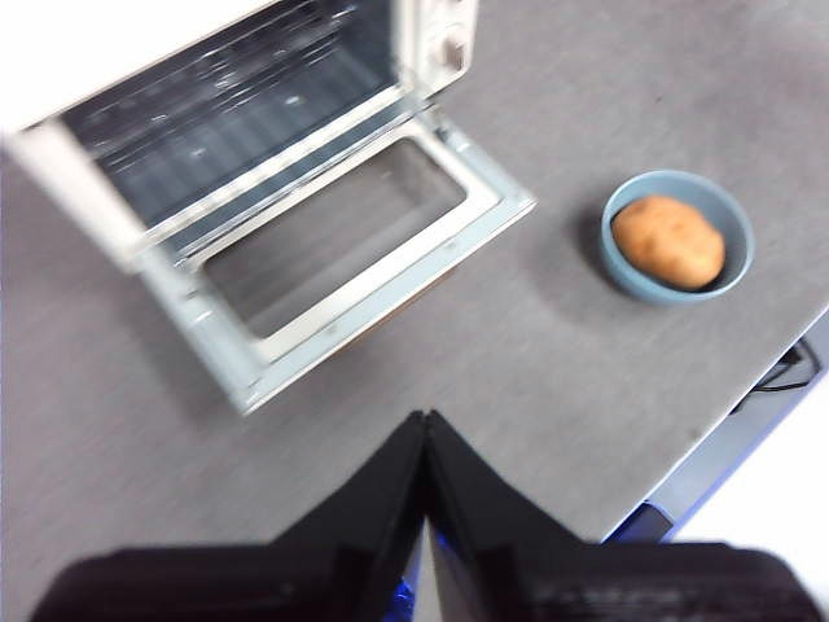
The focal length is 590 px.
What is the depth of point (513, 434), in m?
0.467
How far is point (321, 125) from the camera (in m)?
0.548
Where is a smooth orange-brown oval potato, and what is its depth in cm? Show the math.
Location: (663, 233)
Edges: (618, 214), (721, 266)
Span in pixels = √((721 - 618)² + (266 - 214)²) = 115 px
True span ≈ 9.2 cm
Depth = focal length · true span / span in pixels = 590 · 9.2 / 115 = 47.2 cm
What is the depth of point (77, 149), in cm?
36.1
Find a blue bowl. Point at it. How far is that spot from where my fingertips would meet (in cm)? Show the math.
Where the fingertips would meet: at (428, 453), depth ≈ 12.3 cm
Blue bowl: at (689, 188), depth ≈ 51.2 cm
Ahead = object depth - fingertip depth = 51.2 - 12.3 = 38.9 cm
Right of the fingertips ≈ 22.9 cm
Down from the fingertips ≈ -13.7 cm
Total distance = √(ahead² + right² + down²) = √(38.9² + 22.9² + (-13.7)²) = 47.2 cm
